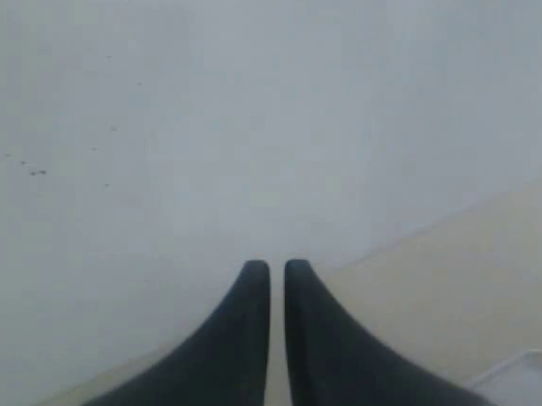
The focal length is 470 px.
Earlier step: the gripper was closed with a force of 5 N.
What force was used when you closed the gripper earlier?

5 N.

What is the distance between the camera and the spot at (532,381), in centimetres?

about 59.5 cm

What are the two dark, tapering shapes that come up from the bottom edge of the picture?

They look like the two fingers of your own gripper.

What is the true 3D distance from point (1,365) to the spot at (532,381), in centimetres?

about 66.9 cm

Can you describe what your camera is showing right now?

Two dark gripper fingers point toward a plain beige surface, with a pale grey area marked by a few small dark specks beyond it and a whitish object partly in view at the lower right.

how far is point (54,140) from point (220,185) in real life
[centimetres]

about 21.3 cm

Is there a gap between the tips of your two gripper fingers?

Yes, a narrow one.

